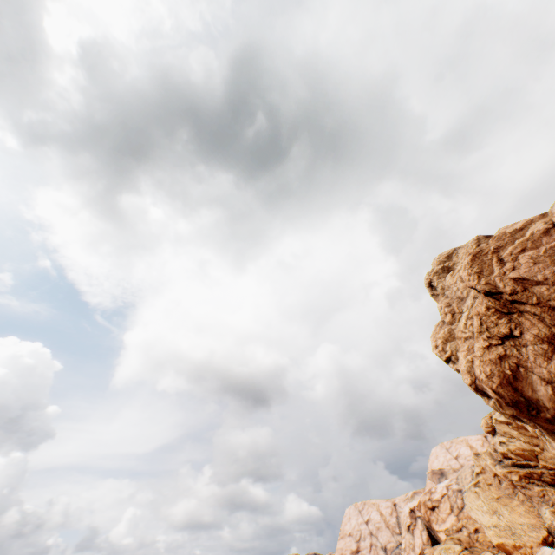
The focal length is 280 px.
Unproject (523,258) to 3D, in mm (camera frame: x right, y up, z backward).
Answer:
(14964, 1135, -16891)

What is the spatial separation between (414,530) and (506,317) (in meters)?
91.6

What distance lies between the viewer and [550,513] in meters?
43.5

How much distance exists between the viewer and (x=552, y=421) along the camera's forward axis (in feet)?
52.5

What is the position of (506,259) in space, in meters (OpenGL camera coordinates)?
(14.63, 1.14, -17.77)

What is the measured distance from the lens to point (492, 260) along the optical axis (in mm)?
18484

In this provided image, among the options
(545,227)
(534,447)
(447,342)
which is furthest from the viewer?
(534,447)

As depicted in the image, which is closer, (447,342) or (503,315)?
(503,315)

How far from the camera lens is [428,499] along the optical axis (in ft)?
246

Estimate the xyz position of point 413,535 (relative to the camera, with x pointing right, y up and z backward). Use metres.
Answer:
(37.14, -70.60, -75.94)

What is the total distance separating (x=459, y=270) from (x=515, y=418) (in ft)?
40.0

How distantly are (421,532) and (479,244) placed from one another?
86.5 meters

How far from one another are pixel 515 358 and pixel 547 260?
19.8 ft

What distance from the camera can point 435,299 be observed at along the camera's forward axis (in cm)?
3247

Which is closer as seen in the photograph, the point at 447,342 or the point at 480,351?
the point at 480,351

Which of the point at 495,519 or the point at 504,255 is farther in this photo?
the point at 495,519

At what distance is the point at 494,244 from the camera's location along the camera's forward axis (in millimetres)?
18891

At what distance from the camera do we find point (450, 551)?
5712 centimetres

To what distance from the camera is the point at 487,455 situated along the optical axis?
5462cm

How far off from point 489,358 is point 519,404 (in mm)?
2820

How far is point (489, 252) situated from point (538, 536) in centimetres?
5802

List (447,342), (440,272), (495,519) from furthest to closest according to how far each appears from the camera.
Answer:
(495,519), (440,272), (447,342)

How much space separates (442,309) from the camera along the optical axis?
971 inches
